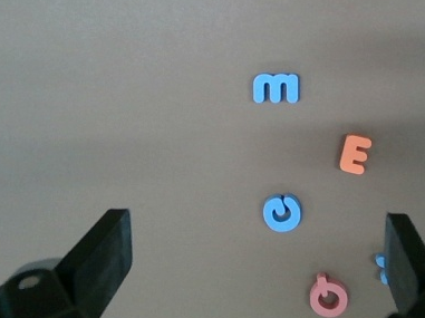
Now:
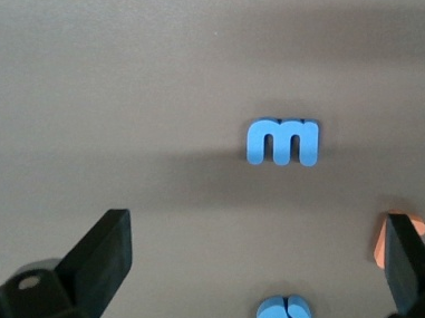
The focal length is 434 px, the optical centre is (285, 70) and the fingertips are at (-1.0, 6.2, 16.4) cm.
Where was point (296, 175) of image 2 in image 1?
[285, 110]
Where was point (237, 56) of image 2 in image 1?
[244, 34]
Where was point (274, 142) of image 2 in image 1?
[270, 88]
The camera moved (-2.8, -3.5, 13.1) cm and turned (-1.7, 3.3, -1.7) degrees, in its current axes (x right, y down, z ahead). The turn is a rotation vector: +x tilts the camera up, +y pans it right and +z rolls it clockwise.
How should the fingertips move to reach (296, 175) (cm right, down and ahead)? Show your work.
Same point in image 1: (285, 110)
Lens distortion: small
Corrected for the turn = (285, 110) rotated by (1.7, -3.3, 1.7) degrees = (259, 97)
Disparity in y = 97 - 175 = -78 px
Pixels from centre = 97 - 70 = 27 px
Depth = (focal length × move down - pixels from centre × move ahead) / disparity = (434 × (-3.5) - 27 × 13.1) / (-78) = (-1519 - 353.7) / (-78) = -1872.7 / (-78) = 24.0 cm
Right of the camera = (x - centre x) × depth / focal length = (296 - 285) × 24.0 / 434 = 0.6 cm
Down from the camera = (y - centre y) × depth / focal length = (175 - 70) × 24.0 / 434 = 5.8 cm
From the fingertips = (right, down, depth) - fingertips = (0.6, 5.8, 24.0) - (-1.0, 6.2, 16.4) = (1.6, -0.4, 7.6) cm
Between the fingers? no
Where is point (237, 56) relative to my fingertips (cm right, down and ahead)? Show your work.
Same point in image 1: (244, 34)
Lens distortion: small
Corrected for the turn = (244, 34) rotated by (1.7, -3.3, 1.7) degrees = (220, 19)
Disparity in y = 19 - 56 = -37 px
Pixels from centre = 19 - 70 = -51 px
Depth = (focal length × move down - pixels from centre × move ahead) / disparity = (434 × (-3.5) - (-51) × 13.1) / (-37) = (-1519 - (-668.1)) / (-37) = -850.9 / (-37) = 23.0 cm
Right of the camera = (x - centre x) × depth / focal length = (237 - 285) × 23.0 / 434 = -2.5 cm
Down from the camera = (y - centre y) × depth / focal length = (56 - 70) × 23.0 / 434 = -0.7 cm
From the fingertips = (right, down, depth) - fingertips = (-2.5, -0.7, 23.0) - (-1.0, 6.2, 16.4) = (-1.5, -6.9, 6.6) cm
Between the fingers? no
